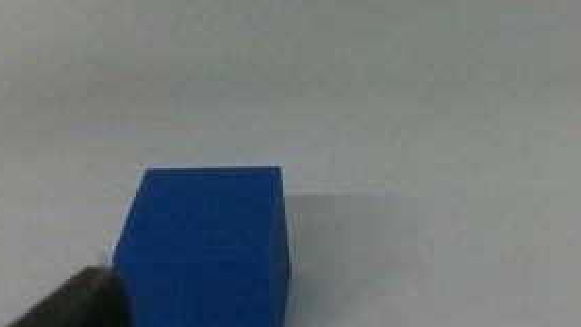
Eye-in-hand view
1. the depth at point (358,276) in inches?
About 14.1 in.
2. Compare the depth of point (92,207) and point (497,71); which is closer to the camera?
The closer one is point (92,207).
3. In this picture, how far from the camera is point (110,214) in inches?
About 15.8 in from the camera.
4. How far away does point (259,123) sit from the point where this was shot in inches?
I'd say 17.9 in.
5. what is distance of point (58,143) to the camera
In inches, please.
Point (58,143) sits about 17.7 in away.
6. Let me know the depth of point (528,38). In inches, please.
Approximately 20.1 in.
